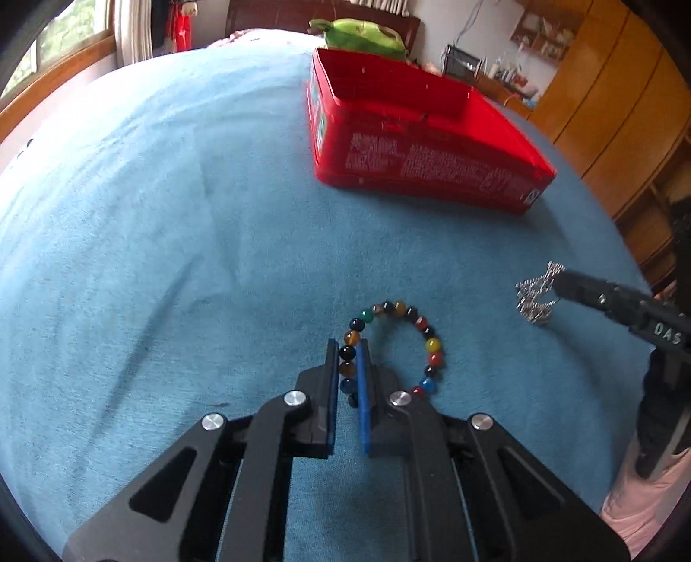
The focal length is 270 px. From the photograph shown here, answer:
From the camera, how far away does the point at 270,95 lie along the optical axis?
0.867 ft

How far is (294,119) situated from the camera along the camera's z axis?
0.240 m

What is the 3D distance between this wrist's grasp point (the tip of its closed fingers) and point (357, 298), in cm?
3.7

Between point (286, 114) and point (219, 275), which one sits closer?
point (219, 275)

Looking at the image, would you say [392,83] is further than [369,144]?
Yes

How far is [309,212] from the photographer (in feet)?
0.585

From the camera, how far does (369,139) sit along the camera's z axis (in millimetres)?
167

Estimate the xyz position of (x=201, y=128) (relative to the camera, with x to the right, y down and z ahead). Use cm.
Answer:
(-14.8, -15.8, 20.6)

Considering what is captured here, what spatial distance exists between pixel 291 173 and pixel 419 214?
10.8cm

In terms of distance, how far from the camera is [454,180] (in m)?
0.209

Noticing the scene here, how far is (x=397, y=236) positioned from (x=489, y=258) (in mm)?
89

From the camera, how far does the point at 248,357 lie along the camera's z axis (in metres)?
0.124

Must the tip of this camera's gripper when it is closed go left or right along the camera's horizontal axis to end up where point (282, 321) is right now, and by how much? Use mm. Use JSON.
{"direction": "left", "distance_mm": 34}

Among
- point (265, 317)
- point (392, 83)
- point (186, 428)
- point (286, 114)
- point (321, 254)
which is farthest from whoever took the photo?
point (392, 83)

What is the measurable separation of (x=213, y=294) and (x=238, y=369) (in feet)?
0.145

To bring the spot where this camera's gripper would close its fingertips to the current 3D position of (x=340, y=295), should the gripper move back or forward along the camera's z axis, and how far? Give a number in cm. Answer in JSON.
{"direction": "forward", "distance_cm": 2.3}

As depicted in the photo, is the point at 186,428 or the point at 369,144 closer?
the point at 186,428

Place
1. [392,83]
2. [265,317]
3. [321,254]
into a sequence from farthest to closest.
[392,83] → [321,254] → [265,317]

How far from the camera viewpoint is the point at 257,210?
0.554 ft

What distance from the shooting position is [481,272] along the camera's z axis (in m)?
0.194

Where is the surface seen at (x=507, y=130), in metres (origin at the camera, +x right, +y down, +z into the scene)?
(0.219, -0.209, 0.268)

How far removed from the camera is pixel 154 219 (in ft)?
0.477

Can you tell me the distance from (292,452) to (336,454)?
0.057 metres

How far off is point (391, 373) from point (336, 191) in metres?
0.147

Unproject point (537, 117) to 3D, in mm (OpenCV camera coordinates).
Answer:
(1521, -1328, 1382)

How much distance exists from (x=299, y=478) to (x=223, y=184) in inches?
7.69

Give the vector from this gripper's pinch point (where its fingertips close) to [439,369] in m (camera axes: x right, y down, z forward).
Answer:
(0.056, 0.016, 0.016)
